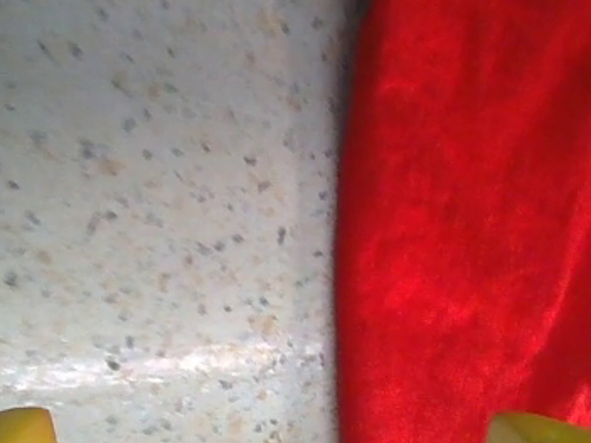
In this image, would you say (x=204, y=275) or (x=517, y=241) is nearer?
(x=204, y=275)

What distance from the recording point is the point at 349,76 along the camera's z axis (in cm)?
16.8

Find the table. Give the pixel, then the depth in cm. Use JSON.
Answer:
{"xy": [22, 140], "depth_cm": 13.4}

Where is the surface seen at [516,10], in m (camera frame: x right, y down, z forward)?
(0.060, -0.058, 0.181)

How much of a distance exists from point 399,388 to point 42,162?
119mm

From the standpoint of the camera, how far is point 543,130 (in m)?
0.198

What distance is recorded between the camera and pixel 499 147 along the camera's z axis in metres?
0.192

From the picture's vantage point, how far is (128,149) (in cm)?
14.5

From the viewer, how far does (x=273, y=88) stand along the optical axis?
158mm

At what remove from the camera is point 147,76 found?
143mm

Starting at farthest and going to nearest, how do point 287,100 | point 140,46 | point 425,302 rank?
point 425,302, point 287,100, point 140,46

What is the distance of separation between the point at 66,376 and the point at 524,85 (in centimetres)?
14.6

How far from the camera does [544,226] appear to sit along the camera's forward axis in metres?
0.209

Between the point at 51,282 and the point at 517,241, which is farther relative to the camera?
the point at 517,241

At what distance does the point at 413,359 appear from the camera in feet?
0.643

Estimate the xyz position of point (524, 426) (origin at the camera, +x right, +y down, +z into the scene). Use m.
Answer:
(0.029, 0.026, 0.085)

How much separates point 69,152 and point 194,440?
8.2 cm
